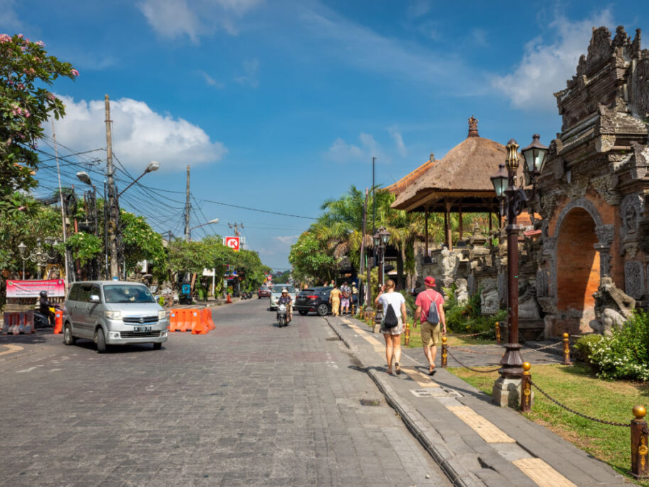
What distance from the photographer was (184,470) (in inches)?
192

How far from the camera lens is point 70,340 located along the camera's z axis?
1560cm

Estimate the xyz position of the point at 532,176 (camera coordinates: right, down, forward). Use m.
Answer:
(3.43, -1.10, 8.74)

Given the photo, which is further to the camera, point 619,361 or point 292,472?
point 619,361

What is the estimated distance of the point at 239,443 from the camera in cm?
574

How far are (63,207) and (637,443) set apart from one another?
1076 inches

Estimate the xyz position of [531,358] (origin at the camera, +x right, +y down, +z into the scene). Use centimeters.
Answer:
(476, 263, 1215)

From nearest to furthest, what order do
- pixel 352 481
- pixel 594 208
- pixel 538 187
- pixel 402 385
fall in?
pixel 352 481, pixel 402 385, pixel 594 208, pixel 538 187

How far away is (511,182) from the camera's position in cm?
831

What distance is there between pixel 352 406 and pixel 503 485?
355 centimetres

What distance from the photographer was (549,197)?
14668 millimetres

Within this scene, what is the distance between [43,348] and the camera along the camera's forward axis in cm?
1479

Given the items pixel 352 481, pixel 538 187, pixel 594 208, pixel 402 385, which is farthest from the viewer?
pixel 538 187

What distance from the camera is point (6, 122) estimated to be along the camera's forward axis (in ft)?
42.0

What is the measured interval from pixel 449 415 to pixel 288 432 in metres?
2.19

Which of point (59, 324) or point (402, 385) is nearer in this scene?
point (402, 385)

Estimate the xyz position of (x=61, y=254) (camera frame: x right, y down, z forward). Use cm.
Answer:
(-1577, 69, 3176)

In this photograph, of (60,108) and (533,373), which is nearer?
(533,373)

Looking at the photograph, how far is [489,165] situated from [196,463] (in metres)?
23.4

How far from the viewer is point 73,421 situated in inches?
262

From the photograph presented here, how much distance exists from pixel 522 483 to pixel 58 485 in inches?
154

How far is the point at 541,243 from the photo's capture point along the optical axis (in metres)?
15.4

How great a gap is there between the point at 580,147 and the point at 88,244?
70.5 feet
